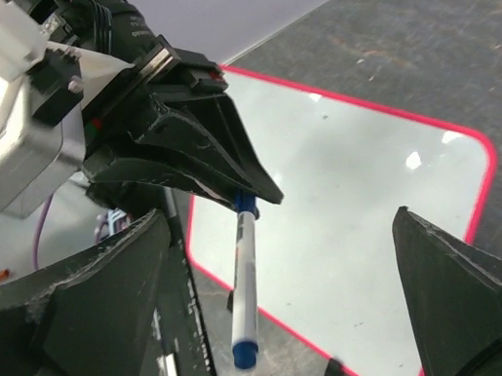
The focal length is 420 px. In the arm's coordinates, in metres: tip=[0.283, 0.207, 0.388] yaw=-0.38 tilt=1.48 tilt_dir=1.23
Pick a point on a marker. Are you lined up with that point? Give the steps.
Marker: pixel (246, 308)
Spot straight below the gripper: (402, 366)
Offset right in the image ≈ -0.029 m
Offset up in the image ≈ -0.018 m, ignoring height (the point only appears above the landing spot because of the viewpoint)
Image right, in the arm's axes = (cos(yaw), sin(yaw)) = (cos(-0.38), sin(-0.38)) = (0.929, -0.371)
Image up, in the arm's axes = (-sin(yaw), cos(yaw)) = (0.371, 0.929)
Move = offset right × image right + offset up × image up = -0.029 × (0.929, -0.371) + (-0.018) × (0.371, 0.929) = (-0.034, -0.006) m
Target = tip + move = (0.283, 0.207) + (-0.034, -0.006) = (0.249, 0.201) m
Length of the move = √((-0.034)² + (-0.006)²) = 0.035 m
Lined up (within 0.02 m)? 0.035 ≥ 0.02, so no
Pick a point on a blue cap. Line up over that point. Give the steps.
Blue cap: pixel (246, 349)
Spot straight below the gripper: (402, 366)
Offset right in the image ≈ -0.026 m
Offset up in the image ≈ -0.035 m, ignoring height (the point only appears above the landing spot because of the viewpoint)
Image right, in the arm's axes = (cos(yaw), sin(yaw)) = (cos(-0.38), sin(-0.38)) = (0.929, -0.371)
Image up, in the arm's axes = (-sin(yaw), cos(yaw)) = (0.371, 0.929)
Move = offset right × image right + offset up × image up = -0.026 × (0.929, -0.371) + (-0.035) × (0.371, 0.929) = (-0.037, -0.023) m
Target = tip + move = (0.283, 0.207) + (-0.037, -0.023) = (0.246, 0.184) m
Length of the move = √((-0.037)² + (-0.023)²) = 0.044 m
Lined up before moving (within 0.02 m)? 0.044 ≥ 0.02, so no
